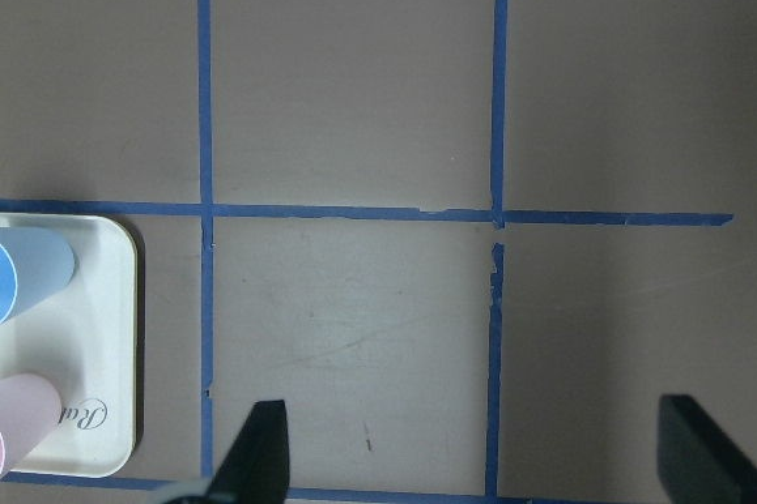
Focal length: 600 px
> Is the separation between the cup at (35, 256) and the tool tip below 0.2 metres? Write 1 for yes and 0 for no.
0
